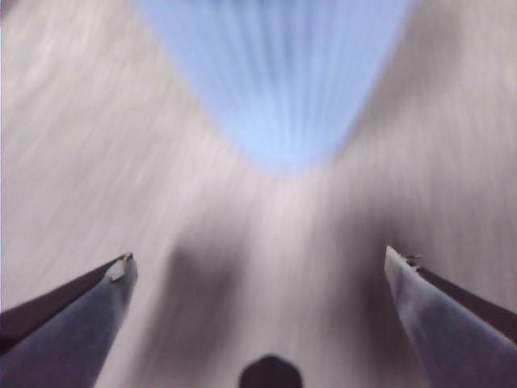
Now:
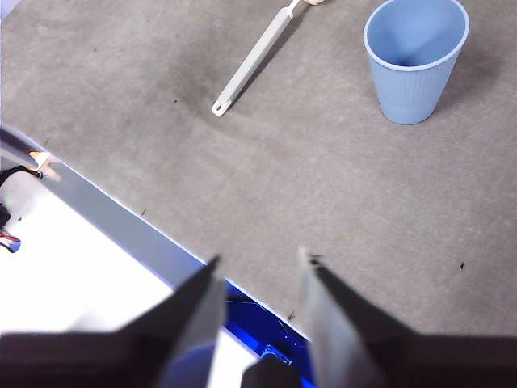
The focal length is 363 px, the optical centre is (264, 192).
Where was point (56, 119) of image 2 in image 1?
out of view
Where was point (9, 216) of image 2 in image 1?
out of view
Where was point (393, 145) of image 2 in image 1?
[277, 228]
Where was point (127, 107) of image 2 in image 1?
out of view
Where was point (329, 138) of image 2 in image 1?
[119, 233]
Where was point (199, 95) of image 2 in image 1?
out of view
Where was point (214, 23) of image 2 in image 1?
out of view
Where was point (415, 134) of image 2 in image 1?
[325, 192]
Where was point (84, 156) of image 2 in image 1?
out of view
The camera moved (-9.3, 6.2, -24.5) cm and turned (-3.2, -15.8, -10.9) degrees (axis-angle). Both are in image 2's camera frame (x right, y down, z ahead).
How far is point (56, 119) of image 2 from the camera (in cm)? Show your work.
In image 1: out of view, so can't triangulate
Estimated depth ~ 54.8 cm
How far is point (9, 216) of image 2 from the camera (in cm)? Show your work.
In image 1: out of view, so can't triangulate
Estimated depth ~ 50.5 cm
